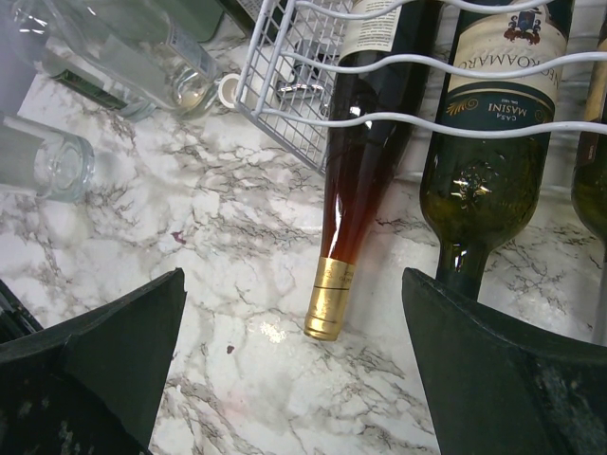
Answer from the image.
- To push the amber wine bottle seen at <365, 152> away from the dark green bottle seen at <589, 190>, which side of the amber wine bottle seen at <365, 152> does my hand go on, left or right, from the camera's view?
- Right
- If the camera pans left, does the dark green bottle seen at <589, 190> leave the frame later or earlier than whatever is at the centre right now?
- Earlier
